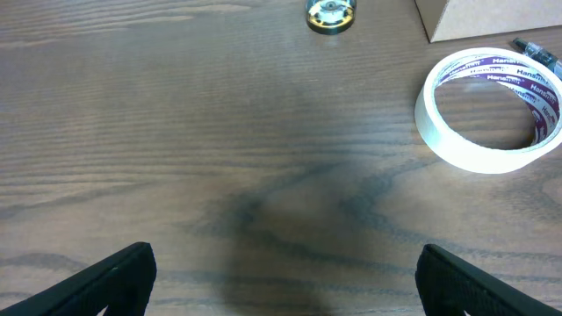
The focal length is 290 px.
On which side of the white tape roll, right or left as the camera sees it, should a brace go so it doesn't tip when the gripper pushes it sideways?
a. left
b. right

b

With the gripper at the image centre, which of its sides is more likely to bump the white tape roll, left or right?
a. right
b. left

a

